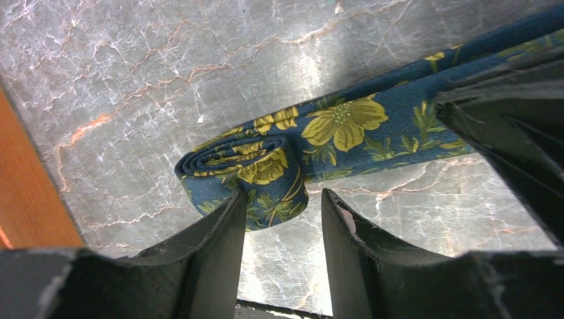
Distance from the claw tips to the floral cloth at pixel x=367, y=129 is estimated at 2.1 inches.
